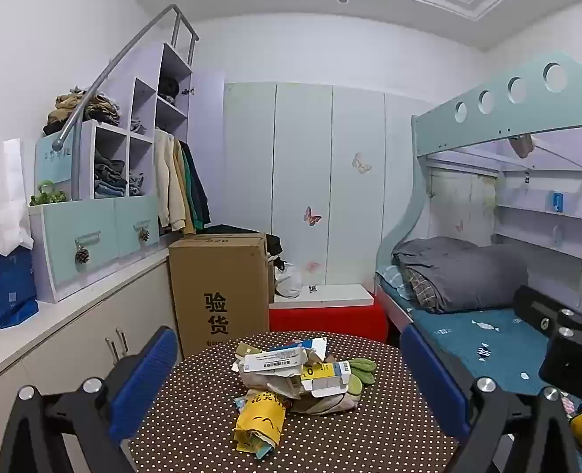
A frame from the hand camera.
- Of the yellow wrapper at pixel (259, 423) and the barcode at pixel (345, 369), which lies nearer to the camera?
- Of the yellow wrapper at pixel (259, 423) and the barcode at pixel (345, 369), the one in front from the camera's view is the yellow wrapper.
- How far would I have to move to get from the point at (160, 276) to the yellow wrapper at pixel (259, 423) in a straight line, in cm?
- The vector from the point at (160, 276) to the yellow wrapper at pixel (259, 423) has a length of 100 centimetres.
- The cardboard box at pixel (219, 290) and the point at (222, 47): which is further from the camera?
- Between the cardboard box at pixel (219, 290) and the point at (222, 47), the object deeper in the scene is the point at (222, 47).
- In this photo, does the point at (393, 174) lie less than 310 centimetres from the point the shot was taken from? True or false?
- true
- Quick one: depth of the round bench at pixel (329, 463), in cm?
- In this image, the depth of the round bench at pixel (329, 463) is roughly 27 centimetres.
- At what distance from the camera does the red box at pixel (329, 319) appear, in cm?
- Measured from the camera, the red box at pixel (329, 319) is 162 centimetres away.
